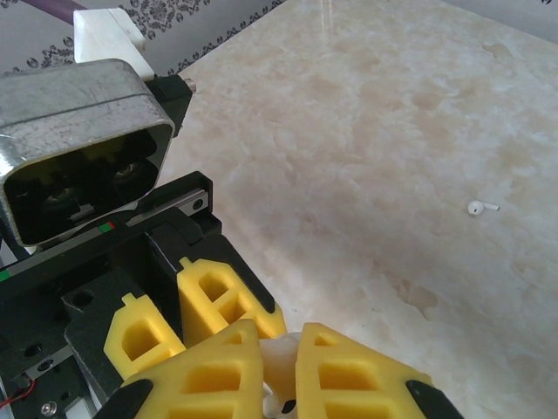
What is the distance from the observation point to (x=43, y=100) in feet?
0.240

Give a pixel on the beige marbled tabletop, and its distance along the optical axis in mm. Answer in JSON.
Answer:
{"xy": [393, 132], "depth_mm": 457}

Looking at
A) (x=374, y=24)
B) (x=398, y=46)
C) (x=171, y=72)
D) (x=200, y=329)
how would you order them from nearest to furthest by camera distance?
(x=200, y=329) → (x=398, y=46) → (x=374, y=24) → (x=171, y=72)

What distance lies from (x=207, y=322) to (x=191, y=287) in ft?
0.045

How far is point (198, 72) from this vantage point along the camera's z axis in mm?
582

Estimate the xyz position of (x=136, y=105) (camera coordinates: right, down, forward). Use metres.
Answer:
(-0.035, -0.026, 0.083)

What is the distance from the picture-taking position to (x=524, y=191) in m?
0.388

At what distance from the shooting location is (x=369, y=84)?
1.661 feet

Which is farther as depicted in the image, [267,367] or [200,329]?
[200,329]

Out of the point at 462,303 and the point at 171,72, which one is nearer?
the point at 462,303

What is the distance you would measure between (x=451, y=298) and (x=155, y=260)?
0.315 m

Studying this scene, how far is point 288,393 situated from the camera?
9.2 centimetres

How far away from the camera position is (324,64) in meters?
0.542

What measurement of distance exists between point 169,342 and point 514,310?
1.149 ft

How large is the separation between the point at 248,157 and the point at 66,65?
398 mm

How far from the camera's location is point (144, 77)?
103mm

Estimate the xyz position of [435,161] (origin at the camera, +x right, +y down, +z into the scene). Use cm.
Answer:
(19.5, -6.5, 42.5)

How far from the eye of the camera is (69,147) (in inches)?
2.81
